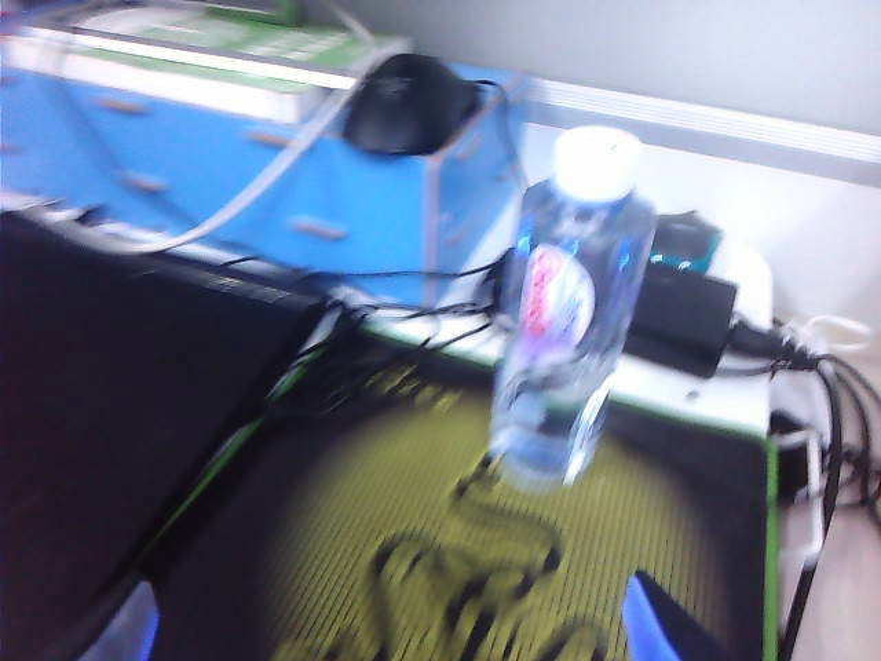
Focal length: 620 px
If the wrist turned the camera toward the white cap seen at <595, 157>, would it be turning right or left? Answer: right
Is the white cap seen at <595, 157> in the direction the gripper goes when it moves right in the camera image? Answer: yes
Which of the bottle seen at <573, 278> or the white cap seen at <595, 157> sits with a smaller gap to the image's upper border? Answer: the white cap
